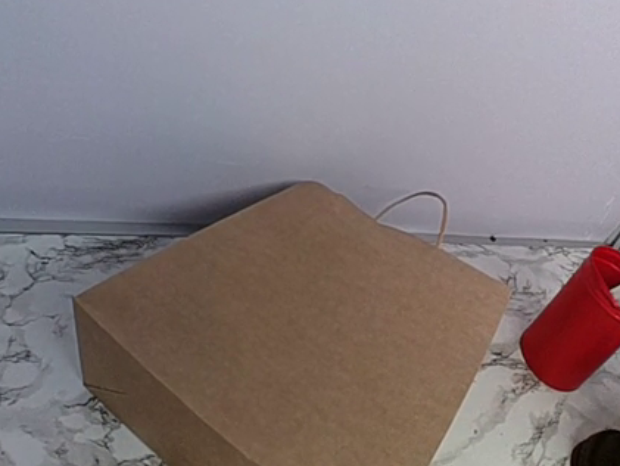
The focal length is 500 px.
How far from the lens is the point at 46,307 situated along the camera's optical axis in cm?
43.7

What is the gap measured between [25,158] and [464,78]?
0.502 meters

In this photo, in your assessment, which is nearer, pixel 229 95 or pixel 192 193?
pixel 229 95

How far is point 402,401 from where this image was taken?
33.2 cm

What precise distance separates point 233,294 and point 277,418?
0.366ft

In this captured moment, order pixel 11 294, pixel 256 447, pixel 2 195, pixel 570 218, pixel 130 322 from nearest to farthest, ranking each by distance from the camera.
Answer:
1. pixel 256 447
2. pixel 130 322
3. pixel 11 294
4. pixel 2 195
5. pixel 570 218

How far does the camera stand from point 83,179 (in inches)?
20.15

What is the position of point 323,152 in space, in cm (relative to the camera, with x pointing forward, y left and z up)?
(57.5, -1.5, 9.3)

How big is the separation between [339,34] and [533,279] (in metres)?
0.465

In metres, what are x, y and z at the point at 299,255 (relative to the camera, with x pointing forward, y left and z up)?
(0.436, 0.009, -0.020)

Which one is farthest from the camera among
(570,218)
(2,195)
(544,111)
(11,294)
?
(570,218)

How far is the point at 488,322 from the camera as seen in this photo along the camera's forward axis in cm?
41.7

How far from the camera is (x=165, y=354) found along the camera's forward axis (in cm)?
31.4

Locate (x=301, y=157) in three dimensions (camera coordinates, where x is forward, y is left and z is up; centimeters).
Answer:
(57.1, 1.0, 8.8)

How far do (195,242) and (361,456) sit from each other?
221 mm

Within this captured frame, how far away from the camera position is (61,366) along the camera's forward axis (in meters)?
0.398

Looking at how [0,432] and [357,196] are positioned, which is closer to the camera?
[0,432]

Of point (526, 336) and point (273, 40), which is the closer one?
point (273, 40)

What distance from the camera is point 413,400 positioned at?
33.5cm

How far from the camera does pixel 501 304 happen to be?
442 mm

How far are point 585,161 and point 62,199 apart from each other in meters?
0.748

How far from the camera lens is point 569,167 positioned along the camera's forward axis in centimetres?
70.6

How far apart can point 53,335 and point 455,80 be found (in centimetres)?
50.8
